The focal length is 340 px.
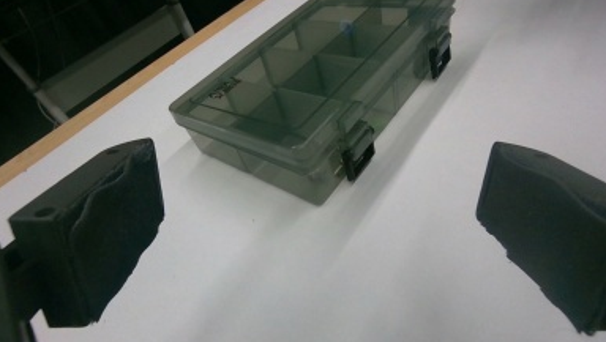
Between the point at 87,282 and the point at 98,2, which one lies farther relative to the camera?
the point at 98,2

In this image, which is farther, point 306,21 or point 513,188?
point 306,21

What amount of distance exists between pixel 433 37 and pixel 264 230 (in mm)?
181

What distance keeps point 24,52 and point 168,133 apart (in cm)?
152.4

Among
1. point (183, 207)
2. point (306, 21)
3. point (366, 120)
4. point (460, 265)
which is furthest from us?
point (306, 21)

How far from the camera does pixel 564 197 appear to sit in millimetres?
68

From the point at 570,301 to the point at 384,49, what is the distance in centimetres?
18.7

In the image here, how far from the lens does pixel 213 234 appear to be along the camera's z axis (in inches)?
8.54

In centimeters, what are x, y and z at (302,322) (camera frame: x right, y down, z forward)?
(-0.1, 7.3, 16.4)

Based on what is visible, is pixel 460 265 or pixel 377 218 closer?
pixel 460 265

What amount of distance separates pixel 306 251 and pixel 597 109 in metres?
0.195

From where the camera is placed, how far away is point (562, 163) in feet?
0.257

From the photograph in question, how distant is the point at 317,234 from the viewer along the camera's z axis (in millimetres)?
197

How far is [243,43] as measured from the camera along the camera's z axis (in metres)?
0.416

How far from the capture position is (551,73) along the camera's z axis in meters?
0.242

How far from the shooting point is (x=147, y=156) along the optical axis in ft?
0.291

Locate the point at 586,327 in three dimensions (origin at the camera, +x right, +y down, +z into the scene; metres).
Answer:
(0.052, 0.029, 0.064)

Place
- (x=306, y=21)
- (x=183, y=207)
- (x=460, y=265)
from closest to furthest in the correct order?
(x=460, y=265) → (x=183, y=207) → (x=306, y=21)

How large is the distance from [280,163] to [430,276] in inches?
3.80

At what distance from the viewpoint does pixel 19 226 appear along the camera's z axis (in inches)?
2.32

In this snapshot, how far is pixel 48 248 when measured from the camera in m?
0.060

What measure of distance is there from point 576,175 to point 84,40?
196.3cm

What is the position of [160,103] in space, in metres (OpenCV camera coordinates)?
(-0.153, -0.073, 0.362)
